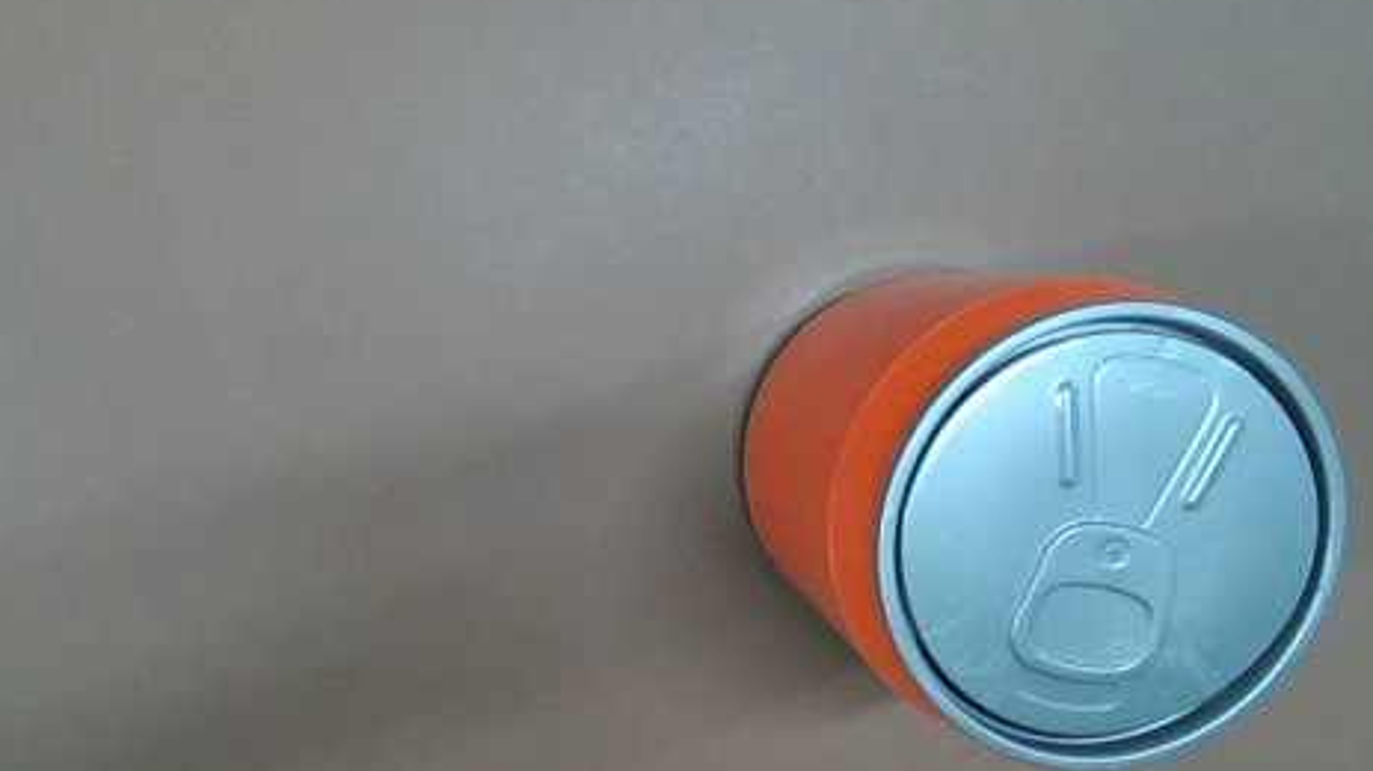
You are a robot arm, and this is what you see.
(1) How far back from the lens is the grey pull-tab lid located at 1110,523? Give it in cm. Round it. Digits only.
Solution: 39
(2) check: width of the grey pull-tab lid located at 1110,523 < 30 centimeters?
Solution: Yes
